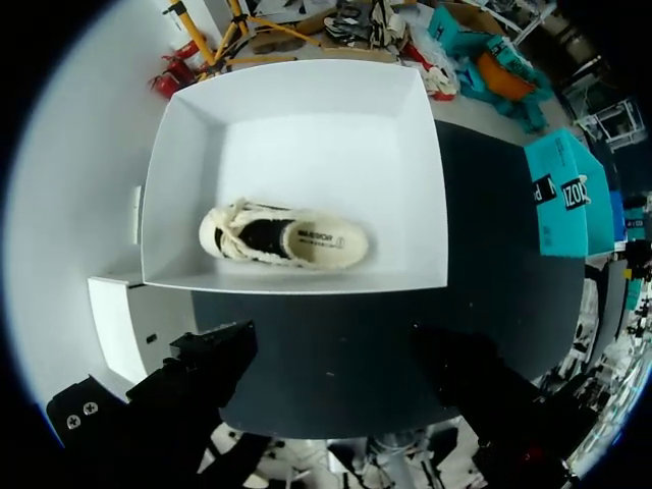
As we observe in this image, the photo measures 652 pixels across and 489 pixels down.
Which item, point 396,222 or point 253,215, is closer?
point 253,215

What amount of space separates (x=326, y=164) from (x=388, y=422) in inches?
21.14

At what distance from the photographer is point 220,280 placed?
26.6cm

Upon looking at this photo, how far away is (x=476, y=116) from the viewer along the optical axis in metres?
0.849

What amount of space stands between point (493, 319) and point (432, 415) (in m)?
0.260

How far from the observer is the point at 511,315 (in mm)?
348

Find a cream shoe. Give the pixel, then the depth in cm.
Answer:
(286,237), 27.1 cm

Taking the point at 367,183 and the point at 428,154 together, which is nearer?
the point at 428,154

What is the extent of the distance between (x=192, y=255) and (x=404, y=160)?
0.399 m

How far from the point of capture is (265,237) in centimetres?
29.0

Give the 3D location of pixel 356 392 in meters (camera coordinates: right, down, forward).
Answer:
(0.046, 0.273, 0.347)

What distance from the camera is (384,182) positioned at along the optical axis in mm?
342

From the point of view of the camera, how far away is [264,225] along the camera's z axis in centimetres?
28.9

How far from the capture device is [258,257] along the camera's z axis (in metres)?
0.253

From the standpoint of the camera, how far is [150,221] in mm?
221

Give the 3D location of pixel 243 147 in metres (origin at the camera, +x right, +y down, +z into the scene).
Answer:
(-0.161, -0.189, 0.339)

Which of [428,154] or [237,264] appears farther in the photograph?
[237,264]

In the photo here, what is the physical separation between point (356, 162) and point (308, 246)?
16.2 cm
